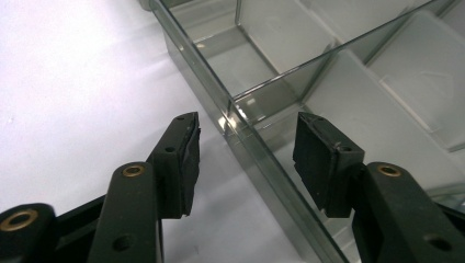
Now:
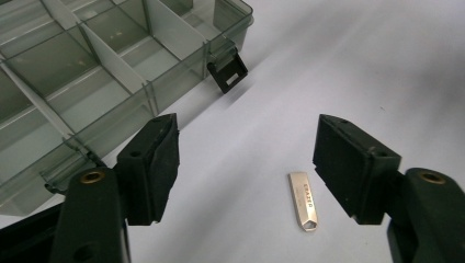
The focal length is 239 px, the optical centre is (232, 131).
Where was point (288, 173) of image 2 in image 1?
out of view
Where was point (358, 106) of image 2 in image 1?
out of view
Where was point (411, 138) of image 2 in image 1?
out of view
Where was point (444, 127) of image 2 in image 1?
out of view
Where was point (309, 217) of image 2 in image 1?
out of view
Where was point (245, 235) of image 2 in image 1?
out of view
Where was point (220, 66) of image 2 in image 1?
out of view
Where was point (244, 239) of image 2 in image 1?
out of view
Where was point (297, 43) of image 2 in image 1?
out of view
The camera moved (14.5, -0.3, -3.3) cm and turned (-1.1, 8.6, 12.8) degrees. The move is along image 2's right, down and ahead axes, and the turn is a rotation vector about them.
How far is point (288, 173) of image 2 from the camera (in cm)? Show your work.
Same point in image 1: out of view, so can't triangulate
Estimated depth ≈ 16.8 cm
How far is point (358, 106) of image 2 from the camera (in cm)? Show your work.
Same point in image 1: out of view, so can't triangulate
Estimated depth ≈ 20.2 cm
